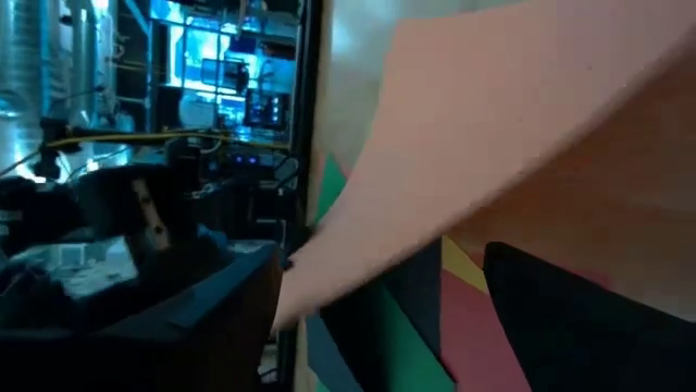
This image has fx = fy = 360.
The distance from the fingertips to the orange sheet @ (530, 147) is 0.12 metres.
